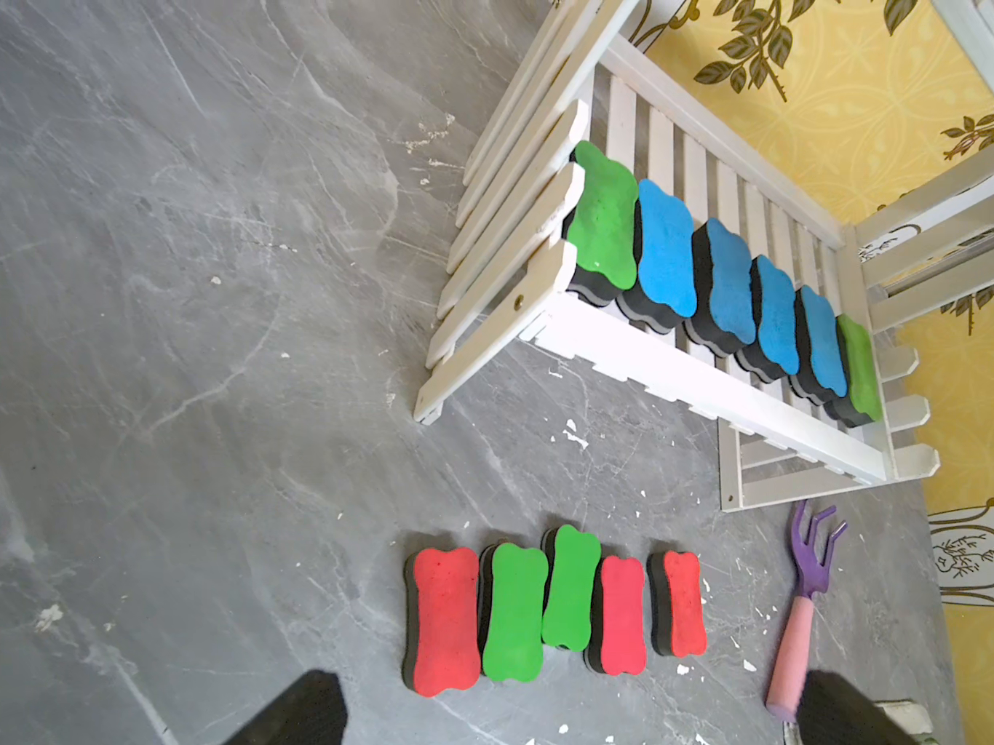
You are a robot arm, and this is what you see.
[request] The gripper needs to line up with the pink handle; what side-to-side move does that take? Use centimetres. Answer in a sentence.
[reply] The lateral offset of the pink handle from the gripper fingertips is 19.4 centimeters right.
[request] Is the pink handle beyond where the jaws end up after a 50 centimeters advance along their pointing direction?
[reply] No.
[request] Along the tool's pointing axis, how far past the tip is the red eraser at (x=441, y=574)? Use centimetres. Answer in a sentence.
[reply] Along the tool axis, the red eraser at (x=441, y=574) sits beyond the tool tip by 14.6 centimeters.
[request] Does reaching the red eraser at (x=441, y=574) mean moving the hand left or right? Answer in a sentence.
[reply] Relative to my fingers, the red eraser at (x=441, y=574) is on my left.
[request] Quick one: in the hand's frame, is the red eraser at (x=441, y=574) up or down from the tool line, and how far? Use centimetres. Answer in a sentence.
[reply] The up/down move of the end effector in its own frame that lines it up with the red eraser at (x=441, y=574) is 10.6 centimeters down.
